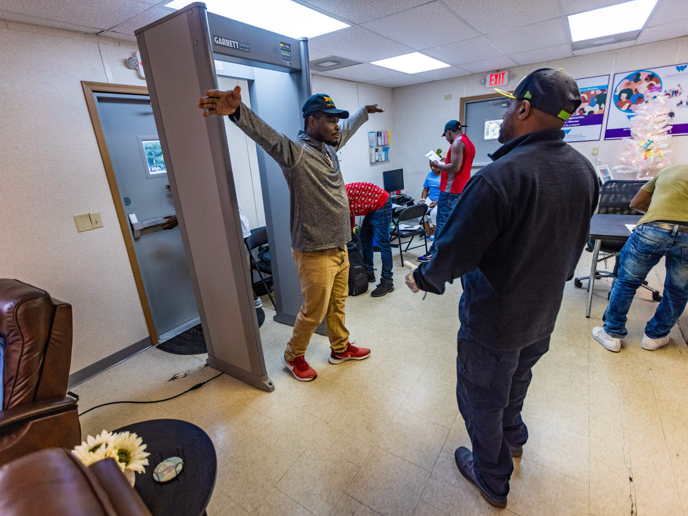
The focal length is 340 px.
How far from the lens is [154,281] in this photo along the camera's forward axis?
2915 millimetres

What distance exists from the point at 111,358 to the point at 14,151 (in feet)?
5.12

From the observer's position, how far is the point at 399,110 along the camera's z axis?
622 cm

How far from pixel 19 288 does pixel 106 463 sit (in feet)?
5.25

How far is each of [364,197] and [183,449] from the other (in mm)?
2567

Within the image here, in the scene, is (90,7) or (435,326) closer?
(90,7)

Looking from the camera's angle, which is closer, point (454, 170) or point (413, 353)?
point (413, 353)

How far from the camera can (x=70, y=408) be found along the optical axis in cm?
143

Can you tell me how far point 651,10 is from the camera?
296 centimetres

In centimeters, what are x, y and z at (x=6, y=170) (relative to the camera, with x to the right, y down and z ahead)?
(-205, -53, 195)

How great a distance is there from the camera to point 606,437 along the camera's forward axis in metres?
1.78

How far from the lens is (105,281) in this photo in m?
2.47

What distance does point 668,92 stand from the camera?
431cm

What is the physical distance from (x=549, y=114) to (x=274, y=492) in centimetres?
189

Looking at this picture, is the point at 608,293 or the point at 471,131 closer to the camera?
the point at 608,293

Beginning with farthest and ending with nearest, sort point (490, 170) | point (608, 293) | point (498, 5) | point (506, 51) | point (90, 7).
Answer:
point (506, 51), point (608, 293), point (498, 5), point (90, 7), point (490, 170)

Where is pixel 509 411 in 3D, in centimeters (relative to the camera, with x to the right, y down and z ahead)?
(75, 70, 156)

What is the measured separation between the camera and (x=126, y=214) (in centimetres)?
262

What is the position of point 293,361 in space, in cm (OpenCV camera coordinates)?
(-36, 72, 232)

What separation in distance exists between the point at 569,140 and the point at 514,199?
501 centimetres

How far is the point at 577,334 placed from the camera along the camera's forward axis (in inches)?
106

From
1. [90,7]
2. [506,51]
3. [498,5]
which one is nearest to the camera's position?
[90,7]

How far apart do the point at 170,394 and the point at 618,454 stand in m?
2.56
